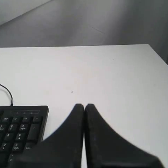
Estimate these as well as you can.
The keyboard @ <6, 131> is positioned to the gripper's left.
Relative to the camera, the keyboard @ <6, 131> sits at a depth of 304 millimeters.
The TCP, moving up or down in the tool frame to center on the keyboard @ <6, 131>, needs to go 122 millimeters down.
